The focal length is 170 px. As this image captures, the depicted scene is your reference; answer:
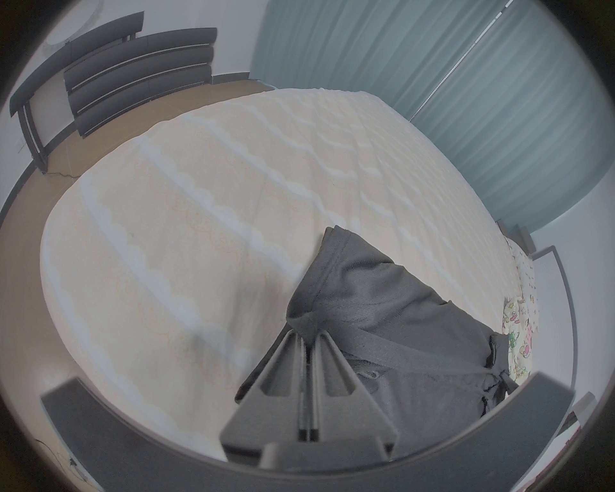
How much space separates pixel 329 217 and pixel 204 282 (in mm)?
133

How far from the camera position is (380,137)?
0.373m

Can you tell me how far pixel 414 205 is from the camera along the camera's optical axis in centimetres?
26.9

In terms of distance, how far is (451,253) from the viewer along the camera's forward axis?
0.258m

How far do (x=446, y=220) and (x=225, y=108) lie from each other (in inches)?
19.01

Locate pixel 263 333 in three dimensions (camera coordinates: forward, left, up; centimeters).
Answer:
(10.8, 3.1, -6.2)

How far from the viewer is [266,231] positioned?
144mm

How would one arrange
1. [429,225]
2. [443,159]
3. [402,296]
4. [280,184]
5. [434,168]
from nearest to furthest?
[402,296], [280,184], [429,225], [434,168], [443,159]

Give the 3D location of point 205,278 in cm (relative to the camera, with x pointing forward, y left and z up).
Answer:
(10.9, 7.4, -2.3)

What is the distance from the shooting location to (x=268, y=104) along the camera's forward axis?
9.39 inches

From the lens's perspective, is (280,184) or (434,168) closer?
(280,184)

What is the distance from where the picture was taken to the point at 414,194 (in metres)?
0.290

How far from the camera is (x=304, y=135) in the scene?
0.236 metres

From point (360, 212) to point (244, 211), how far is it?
0.444 feet

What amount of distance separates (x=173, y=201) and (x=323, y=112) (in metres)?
0.359

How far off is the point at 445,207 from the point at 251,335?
0.491 meters

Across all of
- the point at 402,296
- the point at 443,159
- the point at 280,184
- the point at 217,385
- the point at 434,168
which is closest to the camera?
the point at 217,385

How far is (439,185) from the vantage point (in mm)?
402

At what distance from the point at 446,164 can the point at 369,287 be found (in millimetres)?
979

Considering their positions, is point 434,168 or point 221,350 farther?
point 434,168

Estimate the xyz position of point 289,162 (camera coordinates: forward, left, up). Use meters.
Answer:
(0.196, 0.023, 0.105)

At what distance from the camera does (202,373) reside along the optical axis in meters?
0.082

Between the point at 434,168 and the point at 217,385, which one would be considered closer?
the point at 217,385
